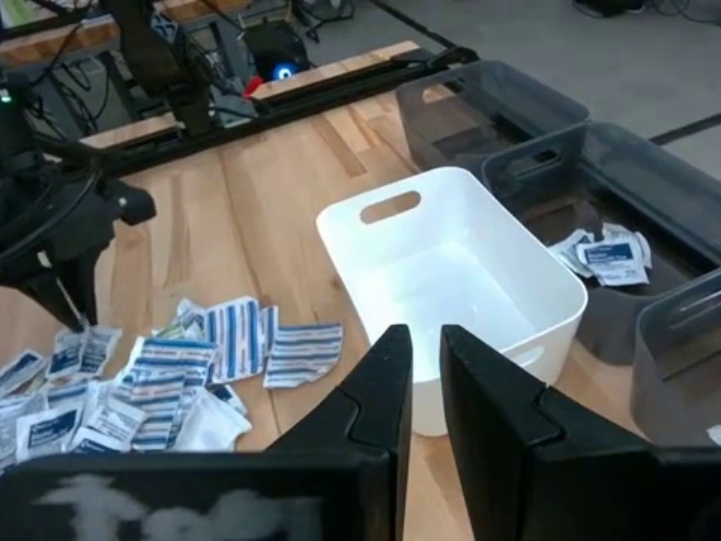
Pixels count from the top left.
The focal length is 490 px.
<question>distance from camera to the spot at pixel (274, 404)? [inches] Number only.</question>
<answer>14.7</answer>
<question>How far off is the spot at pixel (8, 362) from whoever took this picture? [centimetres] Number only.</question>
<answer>46.7</answer>
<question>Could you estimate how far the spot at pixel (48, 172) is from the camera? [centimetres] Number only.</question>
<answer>38.0</answer>
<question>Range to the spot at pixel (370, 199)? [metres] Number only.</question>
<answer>0.411</answer>
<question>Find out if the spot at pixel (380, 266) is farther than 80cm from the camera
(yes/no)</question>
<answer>no</answer>
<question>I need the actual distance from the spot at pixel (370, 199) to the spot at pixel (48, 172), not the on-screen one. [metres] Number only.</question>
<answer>0.247</answer>
